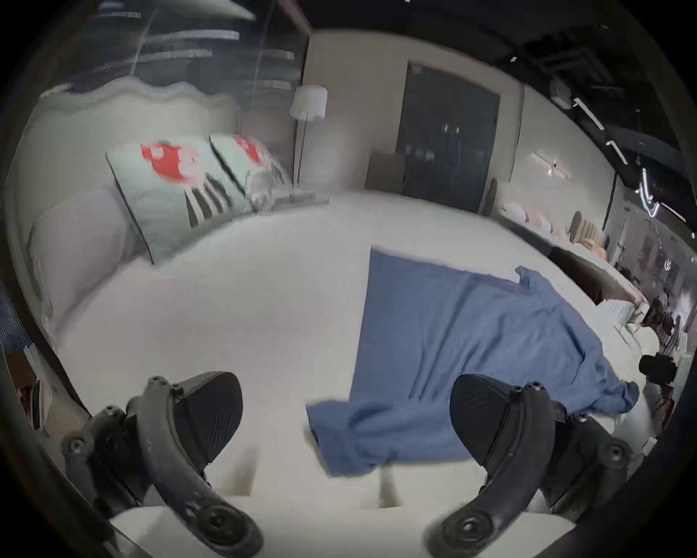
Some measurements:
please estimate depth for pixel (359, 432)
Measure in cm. 16.3 cm
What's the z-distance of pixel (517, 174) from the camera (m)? 2.234 m
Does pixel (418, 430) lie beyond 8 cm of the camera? Yep
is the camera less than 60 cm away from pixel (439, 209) Nope
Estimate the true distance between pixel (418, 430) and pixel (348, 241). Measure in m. 0.457 m
